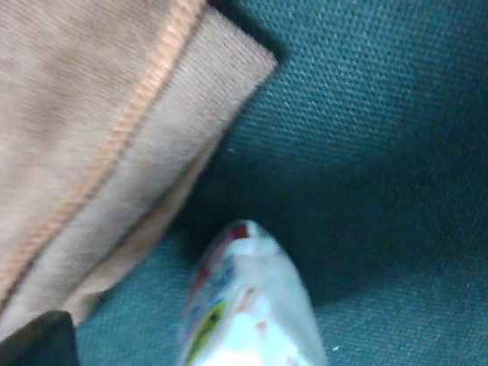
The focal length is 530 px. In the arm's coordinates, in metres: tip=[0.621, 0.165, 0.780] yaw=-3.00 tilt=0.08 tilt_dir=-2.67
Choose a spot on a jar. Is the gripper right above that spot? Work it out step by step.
Jar: at (248, 336)
Spot straight below the gripper: (284, 346)
Offset right in the image ~ -0.009 m
Offset up in the image ~ 0.007 m
Image right, in the arm's axes = (cos(yaw), sin(yaw)) = (cos(-3.00), sin(-3.00)) = (-0.990, -0.141)
Image up, in the arm's axes = (-sin(yaw), cos(yaw)) = (0.141, -0.990)
Move = offset right * image right + offset up * image up = -0.009 * (-0.990, -0.141) + 0.007 * (0.141, -0.990) = (0.010, -0.006) m
Target = tip + move = (0.621, 0.165) + (0.010, -0.006) = (0.631, 0.159) m
Distance to move = sqrt(0.010**2 + (-0.006)**2) = 0.012 m
Lined up (within 0.02 m)? 0.012 < 0.02, so yes
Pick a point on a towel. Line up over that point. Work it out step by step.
Towel: at (72, 133)
Spot straight below the gripper: (284, 346)
Offset right in the image ~ -0.048 m
Offset up in the image ~ 0.045 m
Image right, in the arm's axes = (cos(yaw), sin(yaw)) = (cos(-3.00), sin(-3.00)) = (-0.990, -0.141)
Image up, in the arm's axes = (-sin(yaw), cos(yaw)) = (0.141, -0.990)
Move = offset right * image right + offset up * image up = -0.048 * (-0.990, -0.141) + 0.045 * (0.141, -0.990) = (0.054, -0.038) m
Target = tip + move = (0.621, 0.165) + (0.054, -0.038) = (0.675, 0.127) m
Distance to move = sqrt(0.054**2 + (-0.038)**2) = 0.066 m
Lined up already (within 0.02 m)? 0.066 >= 0.02, so no
